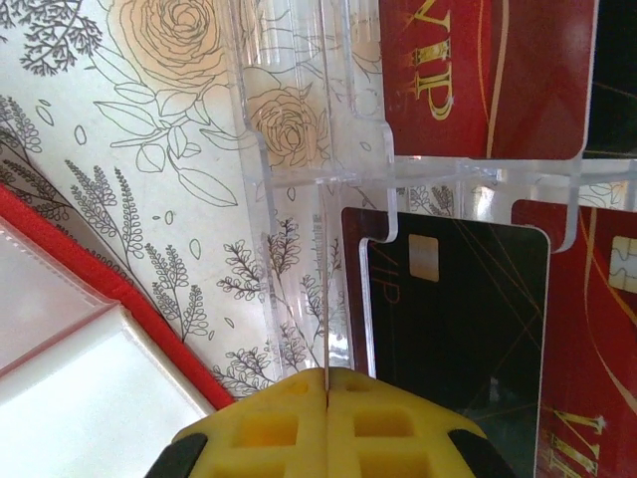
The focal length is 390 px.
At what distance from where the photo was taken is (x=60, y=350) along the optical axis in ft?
0.402

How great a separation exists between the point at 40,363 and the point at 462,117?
0.143m

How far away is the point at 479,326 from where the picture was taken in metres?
0.085

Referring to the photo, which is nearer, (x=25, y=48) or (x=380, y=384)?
(x=380, y=384)

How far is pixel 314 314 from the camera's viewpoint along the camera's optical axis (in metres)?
0.144

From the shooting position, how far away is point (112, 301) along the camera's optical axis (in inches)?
4.86

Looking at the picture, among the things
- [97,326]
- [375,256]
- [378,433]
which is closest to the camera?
[378,433]

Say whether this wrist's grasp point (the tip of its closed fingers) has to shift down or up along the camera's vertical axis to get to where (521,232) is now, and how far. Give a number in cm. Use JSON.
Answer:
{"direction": "up", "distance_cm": 3.7}

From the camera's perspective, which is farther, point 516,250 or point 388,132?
point 388,132

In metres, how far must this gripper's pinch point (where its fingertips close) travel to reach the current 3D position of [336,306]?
0.052

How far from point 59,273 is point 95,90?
55 mm

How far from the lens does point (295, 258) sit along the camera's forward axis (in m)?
0.137

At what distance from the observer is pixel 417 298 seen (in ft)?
0.313

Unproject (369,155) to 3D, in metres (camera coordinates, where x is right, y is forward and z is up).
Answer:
(0.016, 0.133, 0.028)

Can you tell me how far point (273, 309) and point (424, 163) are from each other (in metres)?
0.076

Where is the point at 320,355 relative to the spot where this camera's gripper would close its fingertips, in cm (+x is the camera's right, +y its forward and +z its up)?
(-0.1, 5.6, -0.9)

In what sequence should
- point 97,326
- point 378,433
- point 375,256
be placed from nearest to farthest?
point 378,433 → point 375,256 → point 97,326

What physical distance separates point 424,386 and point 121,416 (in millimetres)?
103

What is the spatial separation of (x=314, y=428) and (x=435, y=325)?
0.138 feet

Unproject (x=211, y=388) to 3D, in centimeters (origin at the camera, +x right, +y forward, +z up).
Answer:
(-4.0, 14.0, -5.4)

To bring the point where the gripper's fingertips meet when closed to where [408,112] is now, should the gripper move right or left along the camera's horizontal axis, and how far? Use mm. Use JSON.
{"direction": "right", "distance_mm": 20}

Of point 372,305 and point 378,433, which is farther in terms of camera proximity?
point 372,305

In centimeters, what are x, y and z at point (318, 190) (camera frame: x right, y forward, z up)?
(-0.1, 13.3, 1.6)

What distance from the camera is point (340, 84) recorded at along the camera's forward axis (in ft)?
0.411

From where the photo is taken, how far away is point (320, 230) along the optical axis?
136mm

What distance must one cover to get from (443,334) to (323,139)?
0.072 metres

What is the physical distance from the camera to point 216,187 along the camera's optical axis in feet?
0.414
